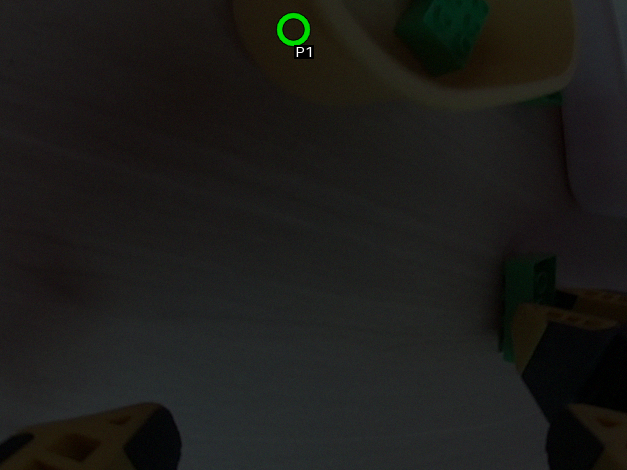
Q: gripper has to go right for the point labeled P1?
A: nope
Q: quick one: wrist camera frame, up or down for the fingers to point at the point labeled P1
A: up
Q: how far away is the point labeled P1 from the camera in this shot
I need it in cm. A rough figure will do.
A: 11
